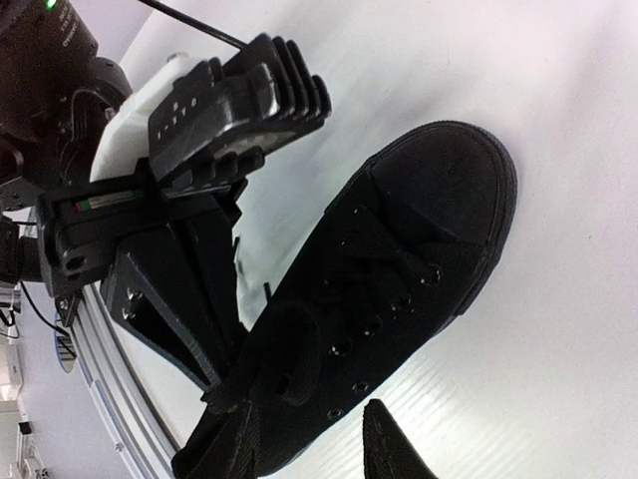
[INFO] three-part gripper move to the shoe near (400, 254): Right: 3.4 centimeters / up: 2.1 centimeters / forward: 6.0 centimeters
